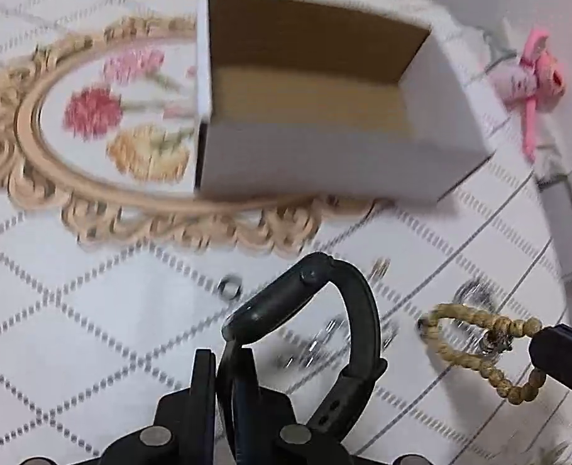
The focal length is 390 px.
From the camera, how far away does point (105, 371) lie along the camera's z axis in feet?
0.572

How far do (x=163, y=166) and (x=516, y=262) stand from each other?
0.279 m

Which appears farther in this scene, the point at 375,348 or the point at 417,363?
the point at 417,363

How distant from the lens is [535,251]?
0.953ft

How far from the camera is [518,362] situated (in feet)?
0.810

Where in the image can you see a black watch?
(343,310)

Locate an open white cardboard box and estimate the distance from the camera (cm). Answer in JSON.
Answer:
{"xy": [318, 109], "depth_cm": 27.4}

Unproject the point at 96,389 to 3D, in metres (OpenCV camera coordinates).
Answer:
(-0.096, 0.081, 0.170)

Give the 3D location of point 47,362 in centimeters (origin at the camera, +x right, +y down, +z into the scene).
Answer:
(-12.4, 6.8, 16.7)

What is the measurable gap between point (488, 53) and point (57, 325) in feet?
3.407

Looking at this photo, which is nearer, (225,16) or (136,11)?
(225,16)

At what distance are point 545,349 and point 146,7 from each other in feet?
1.206

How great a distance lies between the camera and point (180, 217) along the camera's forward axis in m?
0.217

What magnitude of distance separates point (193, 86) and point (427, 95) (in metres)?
0.174

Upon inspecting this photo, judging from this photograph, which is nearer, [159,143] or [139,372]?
[139,372]

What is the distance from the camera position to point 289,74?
28.1 centimetres

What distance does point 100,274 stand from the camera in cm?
19.2

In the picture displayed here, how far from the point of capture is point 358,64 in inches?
11.28

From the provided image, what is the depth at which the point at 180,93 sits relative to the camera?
0.251m
